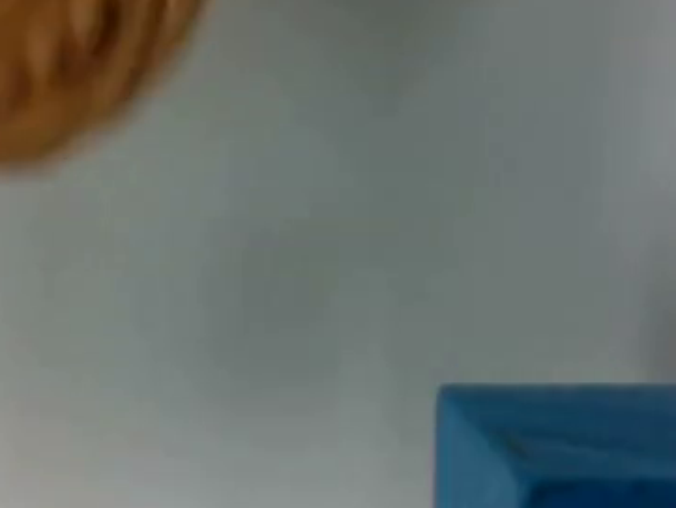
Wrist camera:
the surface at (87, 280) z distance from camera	0.206 m.
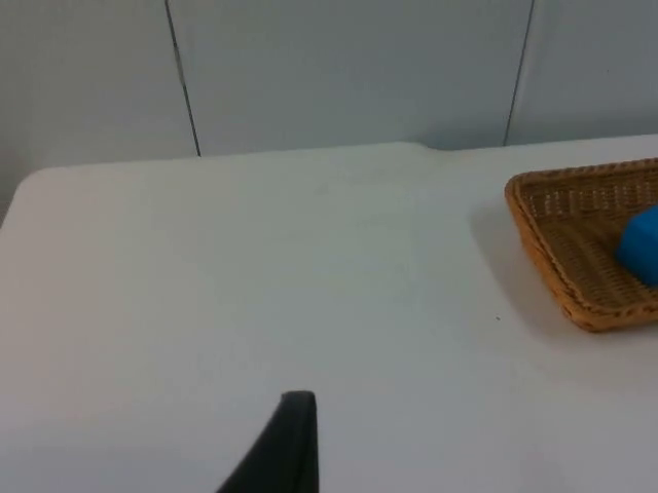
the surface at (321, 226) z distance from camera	0.701 m.
